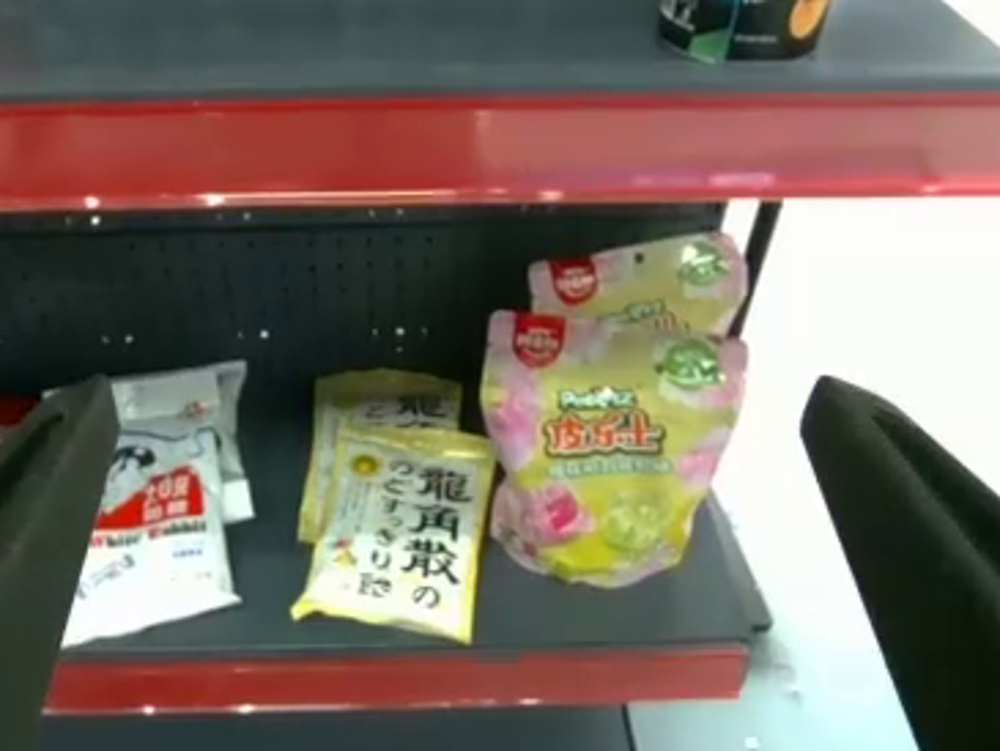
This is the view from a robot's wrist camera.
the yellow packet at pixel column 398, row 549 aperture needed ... 114 millimeters.
